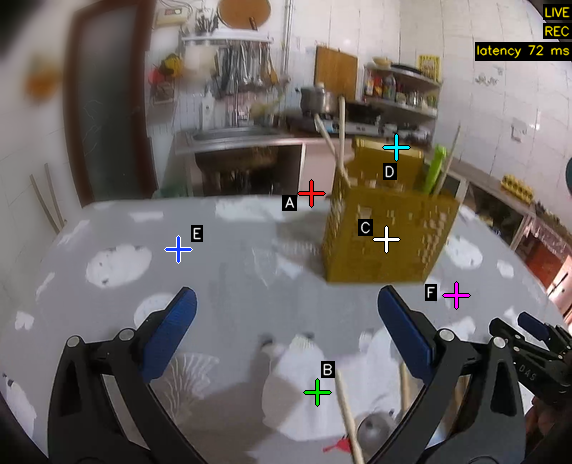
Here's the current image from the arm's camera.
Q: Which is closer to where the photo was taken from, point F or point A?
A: point F
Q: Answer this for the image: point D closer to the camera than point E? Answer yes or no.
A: yes
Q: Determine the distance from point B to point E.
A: 10.1 inches
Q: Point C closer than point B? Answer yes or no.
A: no
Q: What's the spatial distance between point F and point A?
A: 44.2 inches
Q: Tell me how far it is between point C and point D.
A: 5.0 inches
